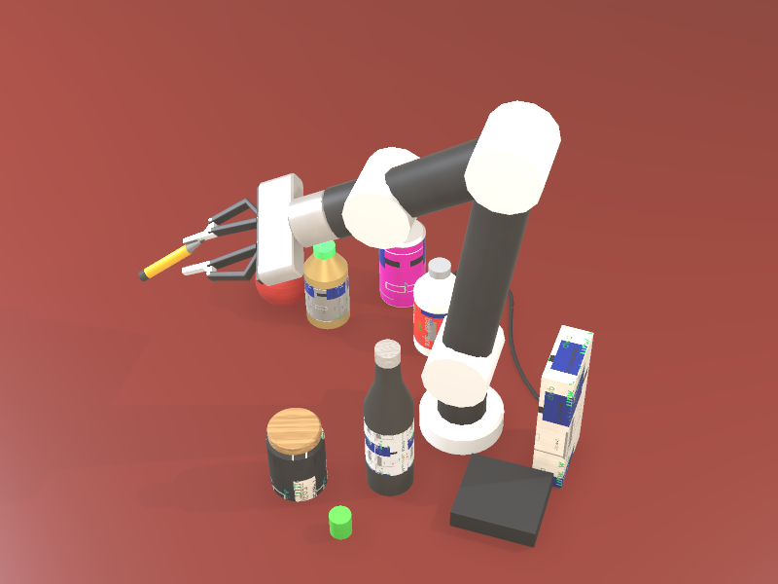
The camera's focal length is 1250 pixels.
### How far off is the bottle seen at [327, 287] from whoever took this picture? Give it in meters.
~1.72 metres.

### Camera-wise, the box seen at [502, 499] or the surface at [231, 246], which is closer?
The box seen at [502, 499].

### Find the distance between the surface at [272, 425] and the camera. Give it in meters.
~1.50 metres.

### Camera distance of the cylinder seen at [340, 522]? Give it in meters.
~1.49 metres.

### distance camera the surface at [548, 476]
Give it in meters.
~1.54 metres.

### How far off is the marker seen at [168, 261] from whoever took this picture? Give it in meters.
~1.59 metres.

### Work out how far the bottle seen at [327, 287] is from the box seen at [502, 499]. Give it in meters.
~0.40 metres.

